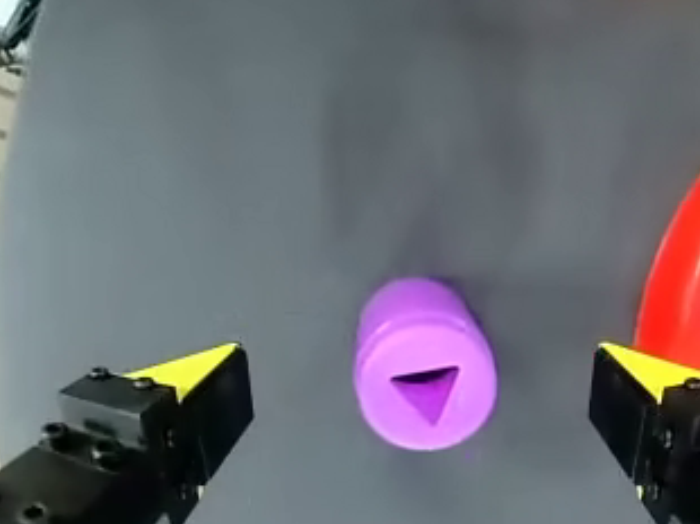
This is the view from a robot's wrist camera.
Please report the distance between the lens and the spot at (403, 405). Answer: It's 0.098m away.
What's the depth to the spot at (346, 166)? Answer: Somewhere near 0.147m.
Is the spot at (127, 353) out past 0.11m from the camera? Answer yes or no. Answer: Yes.
In this image, is the spot at (247, 175) over 0.2m away from the camera? Answer yes or no. Answer: No.
Depth of the spot at (439, 251) from the viewer? Answer: About 0.147m from the camera.
In three-dimensional space, how far apart are the spot at (403, 405) and the spot at (346, 166)? Answer: About 0.079m apart.
